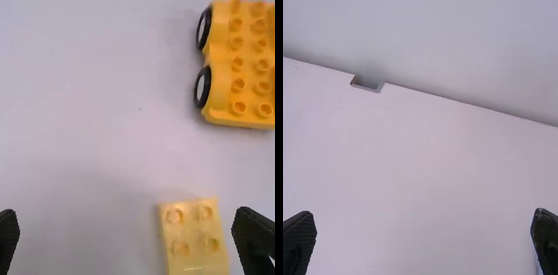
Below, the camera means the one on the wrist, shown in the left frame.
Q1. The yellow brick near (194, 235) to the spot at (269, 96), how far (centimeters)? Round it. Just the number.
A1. 10

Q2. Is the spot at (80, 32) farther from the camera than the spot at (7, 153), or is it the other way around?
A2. spot at (80, 32)

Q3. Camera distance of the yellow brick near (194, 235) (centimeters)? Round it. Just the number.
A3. 12

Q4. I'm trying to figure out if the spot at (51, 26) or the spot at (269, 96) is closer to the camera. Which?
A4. spot at (269, 96)

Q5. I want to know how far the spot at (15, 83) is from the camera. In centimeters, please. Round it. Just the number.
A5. 16

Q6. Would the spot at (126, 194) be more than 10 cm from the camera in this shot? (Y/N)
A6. Y

